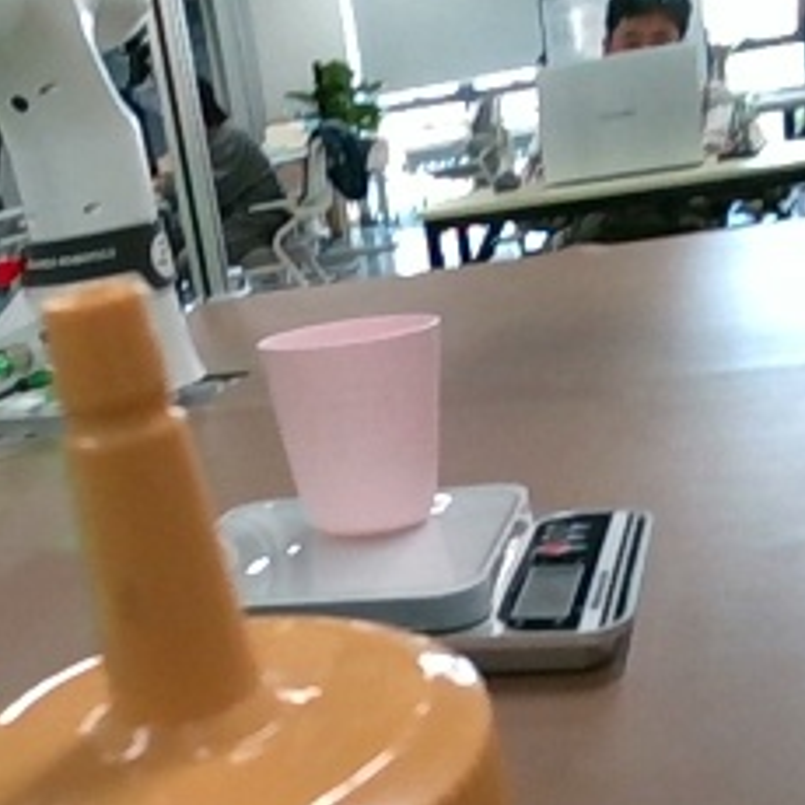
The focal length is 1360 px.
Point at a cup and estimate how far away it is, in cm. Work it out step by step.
Position in the image: (351, 383)
Opposite edges: (278, 425), (435, 425)
Size in the image = 435 - 278 = 157 px
Physical size ≈ 6.5 cm
Distance from the camera = focal length * physical size / size in the image = 1360 * 6.5 / 157 = 56.3 cm
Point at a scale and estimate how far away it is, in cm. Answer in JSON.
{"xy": [523, 593], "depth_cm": 53.5}
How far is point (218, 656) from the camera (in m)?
0.118
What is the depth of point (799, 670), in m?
0.475
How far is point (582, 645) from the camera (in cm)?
48.9
